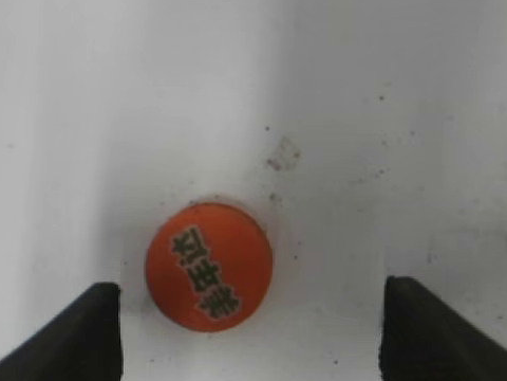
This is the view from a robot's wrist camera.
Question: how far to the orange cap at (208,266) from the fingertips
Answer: Approx. 0.019 meters

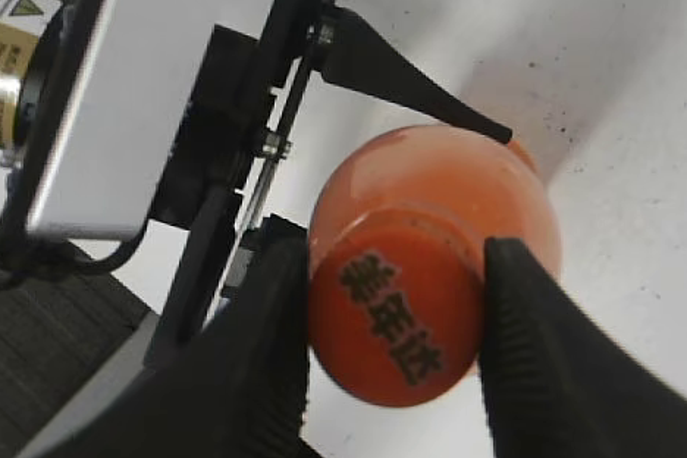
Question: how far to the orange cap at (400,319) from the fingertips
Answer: Approx. 0.008 meters

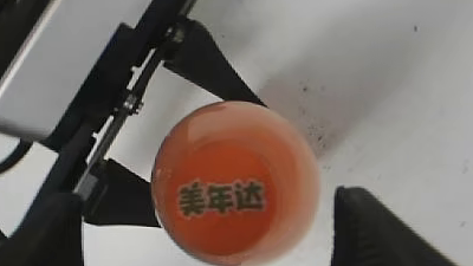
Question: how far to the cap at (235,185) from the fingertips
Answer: Approx. 0.031 meters

